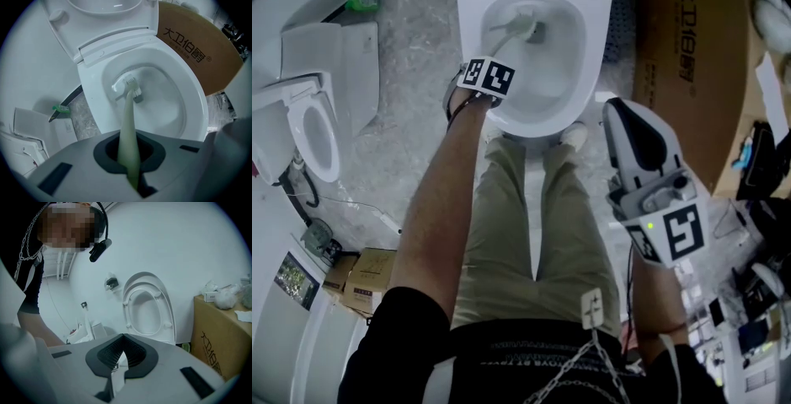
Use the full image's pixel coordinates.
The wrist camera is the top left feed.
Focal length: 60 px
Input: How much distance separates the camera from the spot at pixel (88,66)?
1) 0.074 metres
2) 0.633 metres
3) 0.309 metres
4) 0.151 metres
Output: 4) 0.151 metres
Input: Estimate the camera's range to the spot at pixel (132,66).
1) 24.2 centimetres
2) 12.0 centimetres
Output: 1) 24.2 centimetres
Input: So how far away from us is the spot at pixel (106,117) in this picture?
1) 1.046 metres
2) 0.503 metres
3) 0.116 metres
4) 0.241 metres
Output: 3) 0.116 metres
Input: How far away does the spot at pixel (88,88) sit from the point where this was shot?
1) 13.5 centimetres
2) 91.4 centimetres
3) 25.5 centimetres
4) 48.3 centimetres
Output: 1) 13.5 centimetres
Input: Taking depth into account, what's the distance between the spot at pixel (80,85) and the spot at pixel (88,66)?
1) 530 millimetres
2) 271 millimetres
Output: 1) 530 millimetres
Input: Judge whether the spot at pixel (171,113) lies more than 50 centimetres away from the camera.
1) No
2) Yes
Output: 1) No
